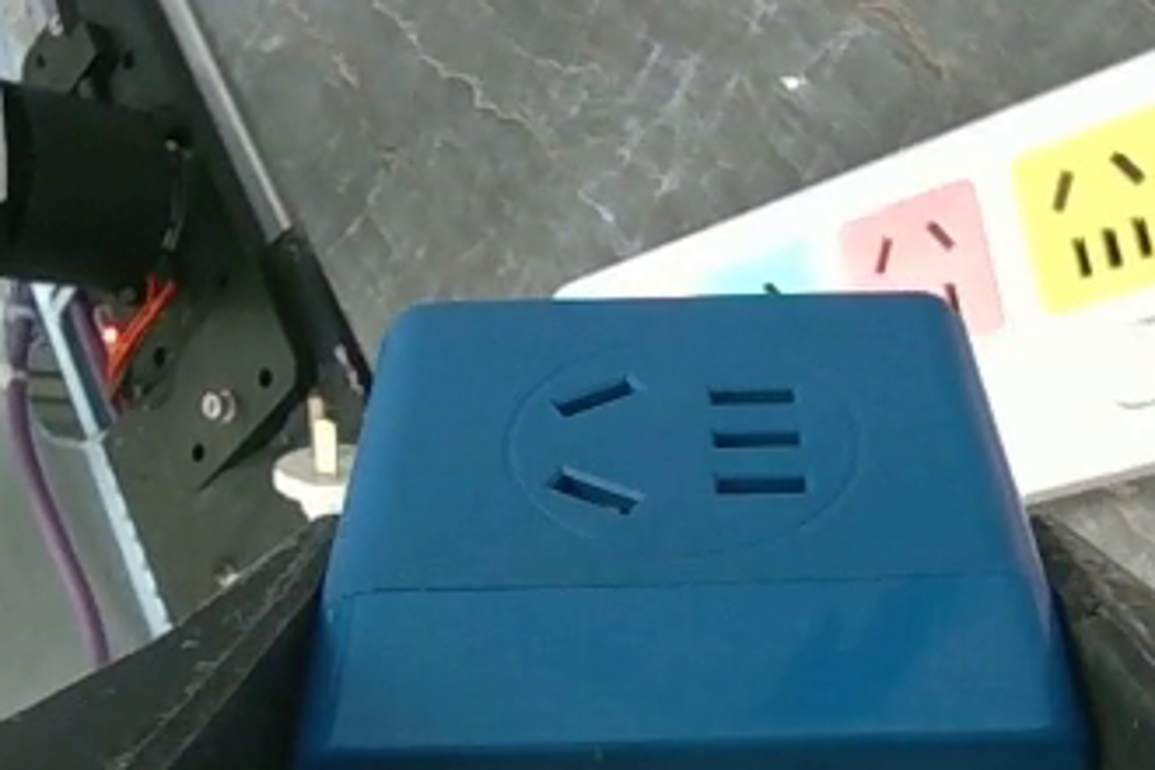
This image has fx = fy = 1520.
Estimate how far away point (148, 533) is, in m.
0.51
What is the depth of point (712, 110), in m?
0.39
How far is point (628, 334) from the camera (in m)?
0.15
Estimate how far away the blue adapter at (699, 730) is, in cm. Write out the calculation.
Physical span ≈ 5.6 cm
Opposite edges: (297, 741), (1084, 721)
Span in pixels = sqrt((1084 - 297)^2 + (741 - 721)^2) = 787 px
Distance from the camera = focal length * physical span / span in pixels = 1520 * 5.6 / 787 = 10.8 cm
